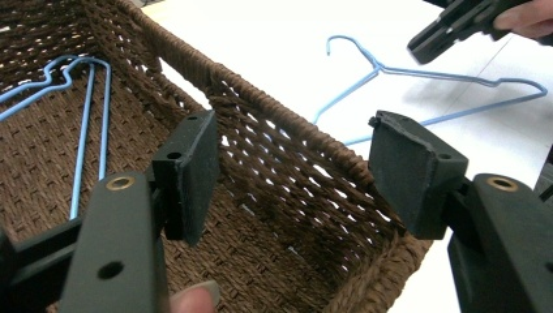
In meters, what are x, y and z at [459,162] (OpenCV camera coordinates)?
(0.049, 0.002, 0.076)

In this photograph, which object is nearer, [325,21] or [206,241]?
[206,241]

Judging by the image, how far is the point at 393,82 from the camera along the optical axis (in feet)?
1.209

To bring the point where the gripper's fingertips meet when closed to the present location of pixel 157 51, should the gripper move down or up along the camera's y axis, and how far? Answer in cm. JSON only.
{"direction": "up", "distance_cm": 7.8}

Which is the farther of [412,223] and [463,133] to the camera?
[463,133]

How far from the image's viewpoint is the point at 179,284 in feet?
0.643

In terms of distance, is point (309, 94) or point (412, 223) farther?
point (309, 94)

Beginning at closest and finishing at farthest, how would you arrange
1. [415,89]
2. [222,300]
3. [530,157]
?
[222,300] < [530,157] < [415,89]

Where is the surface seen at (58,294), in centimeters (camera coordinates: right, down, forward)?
(-5.1, 3.2, 6.6)

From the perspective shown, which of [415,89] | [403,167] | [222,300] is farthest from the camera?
[415,89]

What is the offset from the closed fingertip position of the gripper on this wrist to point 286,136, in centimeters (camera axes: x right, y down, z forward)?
(0.1, -0.7, 5.1)

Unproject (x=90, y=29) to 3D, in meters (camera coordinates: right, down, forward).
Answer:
(-0.209, -0.143, 0.315)

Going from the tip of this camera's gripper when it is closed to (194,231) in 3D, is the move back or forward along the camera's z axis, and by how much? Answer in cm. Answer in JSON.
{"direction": "back", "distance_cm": 2.1}

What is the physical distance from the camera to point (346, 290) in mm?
135

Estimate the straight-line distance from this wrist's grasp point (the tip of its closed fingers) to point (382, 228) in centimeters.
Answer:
6.6

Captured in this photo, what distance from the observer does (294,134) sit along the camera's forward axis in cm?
15.2

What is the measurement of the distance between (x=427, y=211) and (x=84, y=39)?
383 millimetres

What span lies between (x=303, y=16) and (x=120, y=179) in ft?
1.521

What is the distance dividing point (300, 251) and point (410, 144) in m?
0.148

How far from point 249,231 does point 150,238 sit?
0.172 m

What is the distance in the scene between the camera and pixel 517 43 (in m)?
0.450

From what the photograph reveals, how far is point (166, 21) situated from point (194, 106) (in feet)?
0.891

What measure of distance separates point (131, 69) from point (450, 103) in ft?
1.211

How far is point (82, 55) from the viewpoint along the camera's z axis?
326 mm

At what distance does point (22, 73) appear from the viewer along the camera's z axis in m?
0.297

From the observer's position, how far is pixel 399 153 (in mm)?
94

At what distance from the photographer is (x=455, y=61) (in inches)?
16.18
